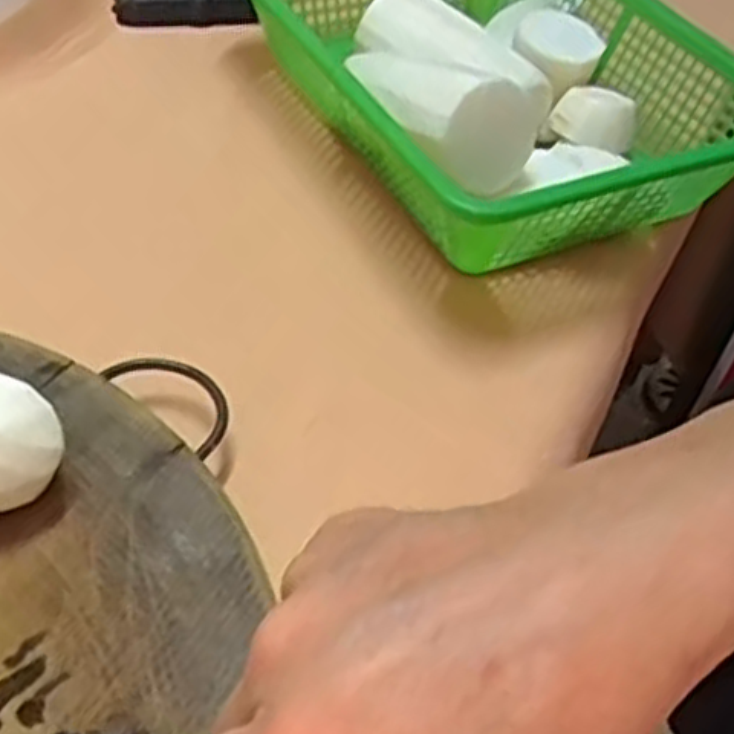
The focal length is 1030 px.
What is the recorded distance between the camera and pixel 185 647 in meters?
0.327

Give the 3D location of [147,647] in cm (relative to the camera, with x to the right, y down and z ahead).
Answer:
(-7.0, 8.9, 32.5)

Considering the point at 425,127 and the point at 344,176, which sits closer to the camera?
the point at 425,127

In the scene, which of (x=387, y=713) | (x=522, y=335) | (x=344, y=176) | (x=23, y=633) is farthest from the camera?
(x=344, y=176)

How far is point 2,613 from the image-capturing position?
32.6cm

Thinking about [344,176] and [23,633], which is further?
[344,176]

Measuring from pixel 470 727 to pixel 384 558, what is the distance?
0.041 m

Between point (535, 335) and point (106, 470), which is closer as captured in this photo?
point (106, 470)

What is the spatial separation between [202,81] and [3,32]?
5.48 inches

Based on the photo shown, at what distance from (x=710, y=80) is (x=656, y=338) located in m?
0.473

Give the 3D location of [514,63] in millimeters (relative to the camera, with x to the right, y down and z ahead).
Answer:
(86, -177, 599)

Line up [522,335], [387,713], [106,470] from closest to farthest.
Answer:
[387,713]
[106,470]
[522,335]

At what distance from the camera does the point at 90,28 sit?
2.208ft

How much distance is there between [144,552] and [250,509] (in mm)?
123

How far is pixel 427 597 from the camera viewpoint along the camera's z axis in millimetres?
206

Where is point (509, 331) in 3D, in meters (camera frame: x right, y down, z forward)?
(0.070, -0.018, 0.507)

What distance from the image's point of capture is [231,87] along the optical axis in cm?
63.7

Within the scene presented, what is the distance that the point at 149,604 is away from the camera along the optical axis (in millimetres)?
336

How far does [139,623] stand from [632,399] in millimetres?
1216

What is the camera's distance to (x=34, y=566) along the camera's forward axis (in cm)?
34.0

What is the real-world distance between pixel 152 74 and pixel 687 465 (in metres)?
0.512

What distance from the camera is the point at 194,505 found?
364 mm

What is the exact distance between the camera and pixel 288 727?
19.2 centimetres
